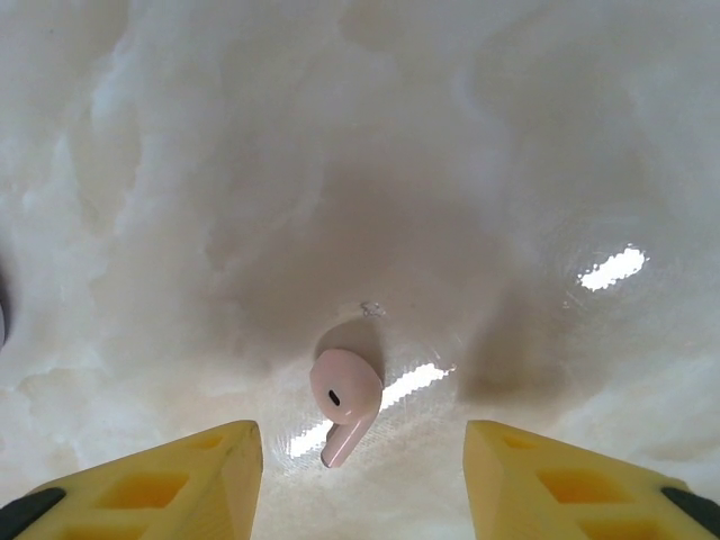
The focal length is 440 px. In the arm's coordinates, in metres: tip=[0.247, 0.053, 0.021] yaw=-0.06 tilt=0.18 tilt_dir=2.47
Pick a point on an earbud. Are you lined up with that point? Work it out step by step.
Earbud: at (345, 387)
Spot straight below the gripper: (367, 422)
Offset right in the picture ≈ -0.005 m
Offset up in the picture ≈ 0.009 m
Picture right, in the arm's axes = (cos(yaw), sin(yaw)) = (cos(-0.06), sin(-0.06)) = (0.998, -0.060)
Picture up, in the arm's axes = (-sin(yaw), cos(yaw)) = (0.060, 0.998)
Move = offset right × picture right + offset up × picture up = -0.005 × (0.998, -0.060) + 0.009 × (0.060, 0.998) = (-0.004, 0.009) m
Target = tip + move = (0.247, 0.053) + (-0.004, 0.009) = (0.243, 0.062) m
Length of the move = √((-0.004)² + 0.009²) = 0.010 m
Lined up (within 0.02 m)? 0.010 < 0.02, so yes
